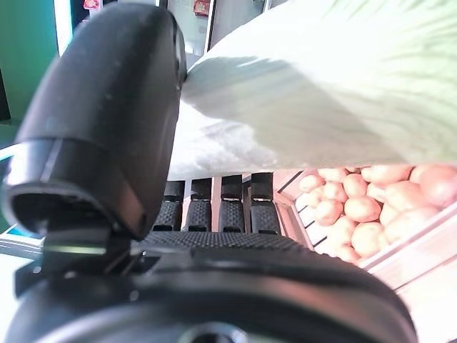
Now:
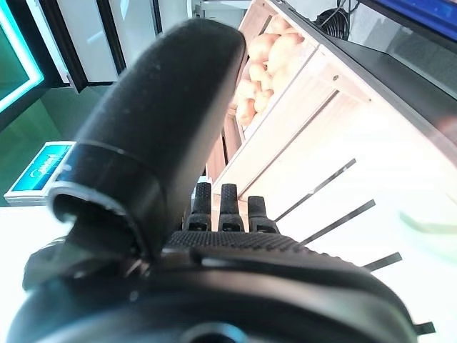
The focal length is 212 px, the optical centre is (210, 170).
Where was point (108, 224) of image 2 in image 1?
on the gripper
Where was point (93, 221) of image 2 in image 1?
on the gripper
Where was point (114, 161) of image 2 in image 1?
on the gripper
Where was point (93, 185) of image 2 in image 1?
on the gripper
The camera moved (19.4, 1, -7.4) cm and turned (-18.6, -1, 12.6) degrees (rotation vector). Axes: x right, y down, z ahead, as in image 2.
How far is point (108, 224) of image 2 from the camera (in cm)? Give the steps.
In image 1: it moves with the camera, so can't triangulate
Depth by eye ≈ 5.7 cm
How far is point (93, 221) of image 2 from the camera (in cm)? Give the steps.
In image 1: it moves with the camera, so can't triangulate
Depth by eye ≈ 5.6 cm
